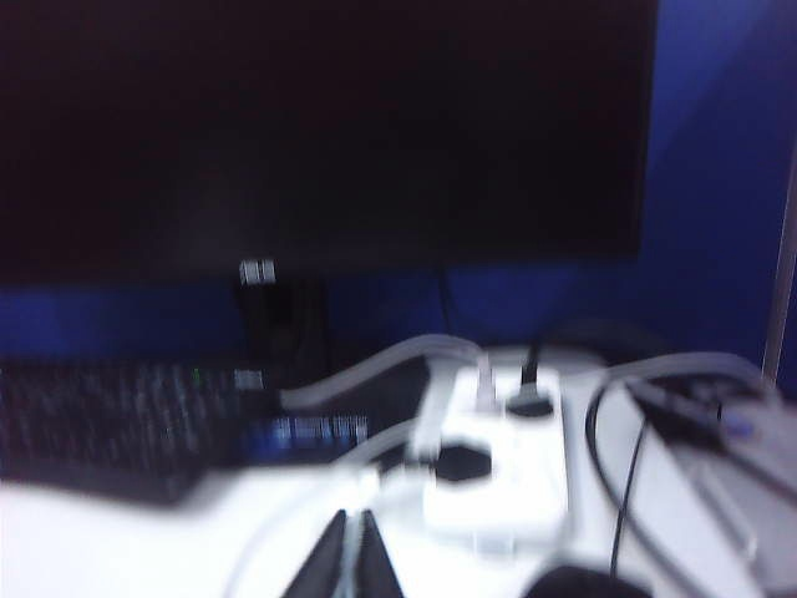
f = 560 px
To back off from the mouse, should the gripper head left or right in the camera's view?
Left
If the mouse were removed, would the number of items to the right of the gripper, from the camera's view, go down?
Yes
